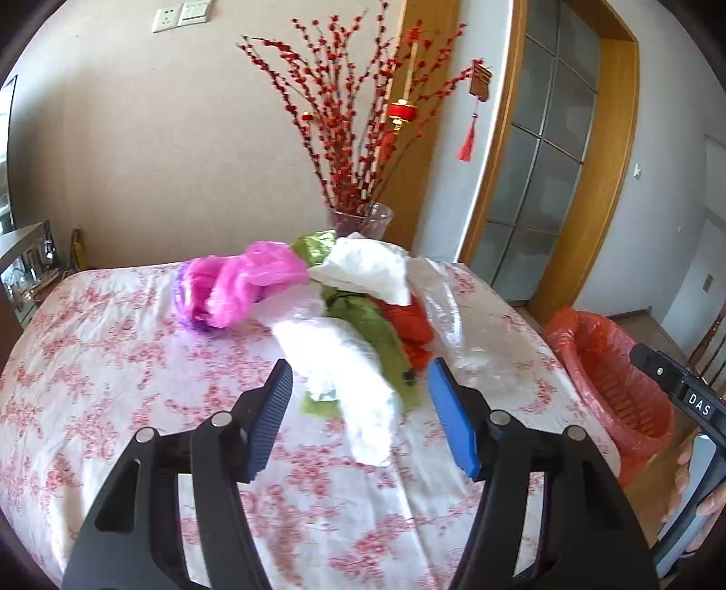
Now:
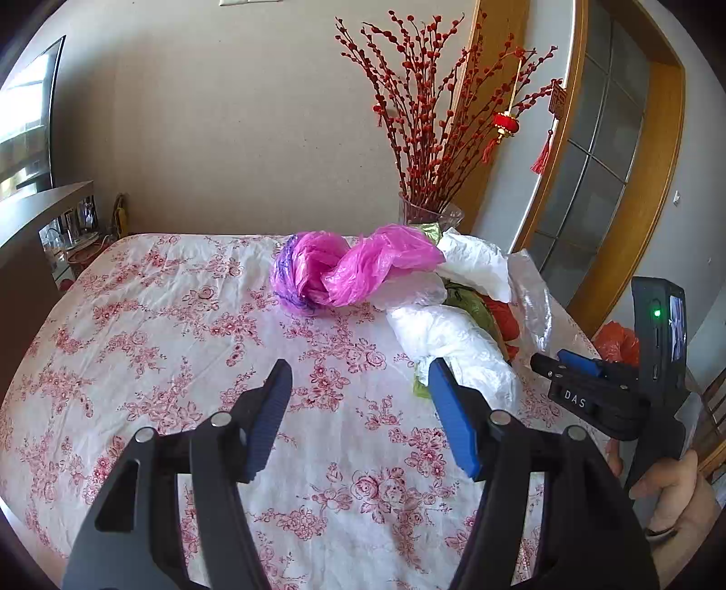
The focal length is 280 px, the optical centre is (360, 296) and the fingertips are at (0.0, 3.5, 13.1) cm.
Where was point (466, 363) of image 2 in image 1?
[342, 378]
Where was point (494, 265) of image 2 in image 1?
[391, 267]
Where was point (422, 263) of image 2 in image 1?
[281, 278]
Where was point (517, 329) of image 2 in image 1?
[430, 332]
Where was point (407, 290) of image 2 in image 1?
[284, 305]
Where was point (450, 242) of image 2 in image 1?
[345, 248]
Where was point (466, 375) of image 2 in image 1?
[343, 391]
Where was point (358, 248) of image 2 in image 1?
[224, 270]
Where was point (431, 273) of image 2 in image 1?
[310, 285]
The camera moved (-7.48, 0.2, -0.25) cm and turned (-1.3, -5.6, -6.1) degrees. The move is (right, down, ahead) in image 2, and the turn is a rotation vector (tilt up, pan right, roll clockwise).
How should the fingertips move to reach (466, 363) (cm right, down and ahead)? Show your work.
Same point in image 1: (342, 378)
Lens distortion: too large to triangulate
Depth ≈ 18.2 cm
Right of the camera ≈ 7.4 cm
Down from the camera ≈ 4.7 cm
From the fingertips = (right, down, depth) - fingertips = (7.4, 4.7, 18.2) - (0.0, 3.5, 13.1) = (7.4, 1.2, 5.1) cm
If I closed now, would that point be between the fingertips? no
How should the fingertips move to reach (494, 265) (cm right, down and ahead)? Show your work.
Same point in image 1: (391, 267)
Lens distortion: too large to triangulate
Depth ≈ 24.6 cm
Right of the camera ≈ 12.9 cm
Down from the camera ≈ -3.0 cm
From the fingertips = (right, down, depth) - fingertips = (12.9, -3.0, 24.6) - (0.0, 3.5, 13.1) = (12.9, -6.5, 11.5) cm
If I closed now, would that point be between the fingertips? no
